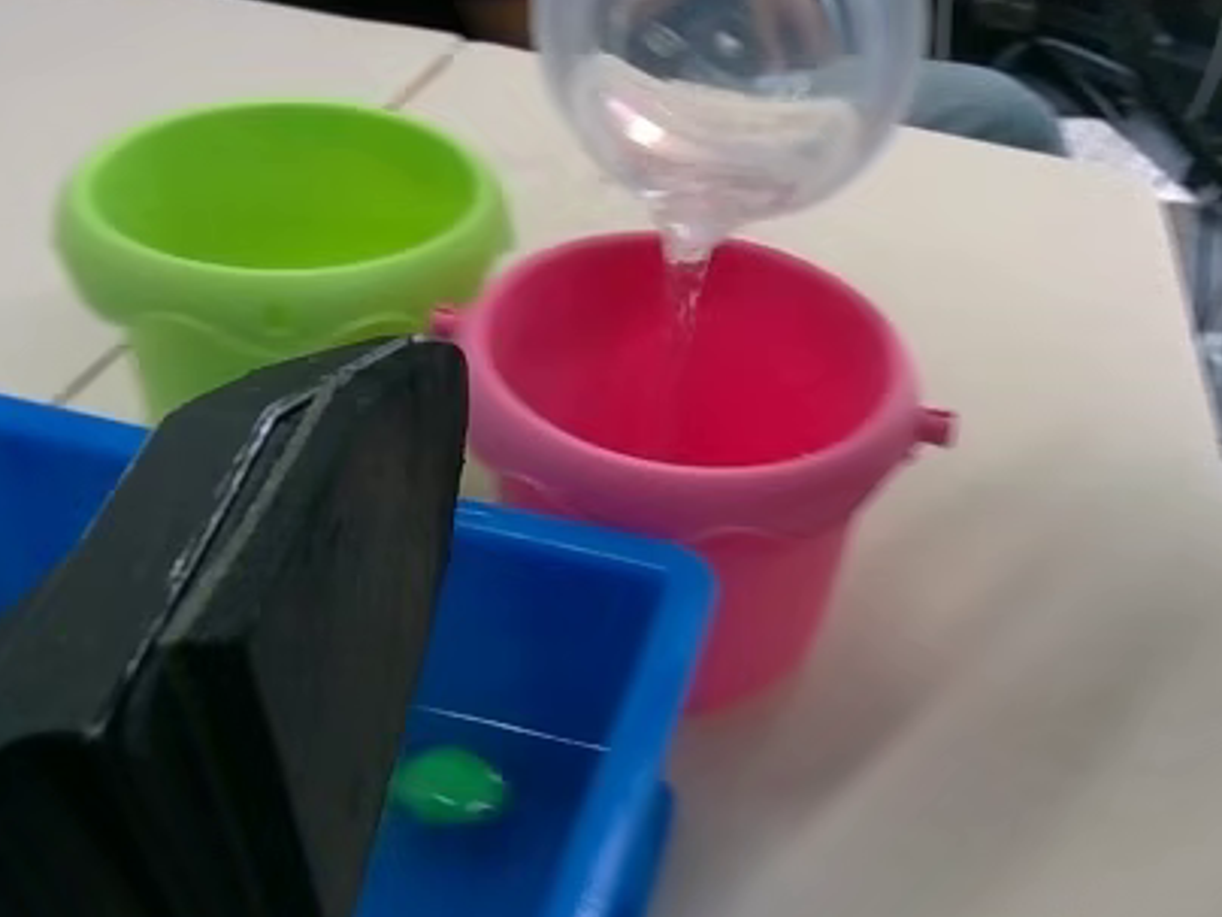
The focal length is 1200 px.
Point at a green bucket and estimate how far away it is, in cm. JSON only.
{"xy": [252, 276], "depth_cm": 26.5}
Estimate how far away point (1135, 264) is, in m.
0.562
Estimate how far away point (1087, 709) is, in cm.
33.0
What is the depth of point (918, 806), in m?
0.295
